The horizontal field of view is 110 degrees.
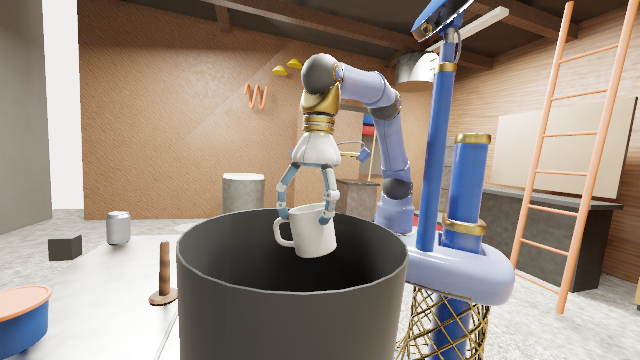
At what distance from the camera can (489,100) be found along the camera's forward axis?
4.119 meters

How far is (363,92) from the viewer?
500mm

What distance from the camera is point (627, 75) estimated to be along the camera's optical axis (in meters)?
2.613

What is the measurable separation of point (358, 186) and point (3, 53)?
4.614 meters

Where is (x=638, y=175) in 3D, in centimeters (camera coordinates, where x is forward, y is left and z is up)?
(251.5, -355.4, 5.0)

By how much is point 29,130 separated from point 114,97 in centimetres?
103.5

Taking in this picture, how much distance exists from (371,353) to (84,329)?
63.8 cm

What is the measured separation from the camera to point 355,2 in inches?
114.46

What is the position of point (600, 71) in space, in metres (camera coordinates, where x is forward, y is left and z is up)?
(2.817, -3.506, 1.356)

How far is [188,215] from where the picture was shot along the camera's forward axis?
3755 mm

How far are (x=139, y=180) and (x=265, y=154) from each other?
1956mm

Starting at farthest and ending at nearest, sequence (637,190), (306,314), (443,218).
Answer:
(637,190) → (443,218) → (306,314)

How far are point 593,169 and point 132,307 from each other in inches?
111.15

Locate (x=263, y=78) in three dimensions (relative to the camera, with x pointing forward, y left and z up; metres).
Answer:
(3.862, 0.968, 1.739)

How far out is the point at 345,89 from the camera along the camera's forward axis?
0.434 metres

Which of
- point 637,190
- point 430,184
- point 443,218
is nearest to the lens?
point 430,184

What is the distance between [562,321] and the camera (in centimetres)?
178.4

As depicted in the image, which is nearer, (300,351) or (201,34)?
(300,351)

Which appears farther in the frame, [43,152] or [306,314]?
[43,152]

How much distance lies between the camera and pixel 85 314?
1.771 ft

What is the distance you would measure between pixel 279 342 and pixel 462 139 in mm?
750

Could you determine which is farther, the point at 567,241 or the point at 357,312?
the point at 567,241

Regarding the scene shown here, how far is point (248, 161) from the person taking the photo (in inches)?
155.15
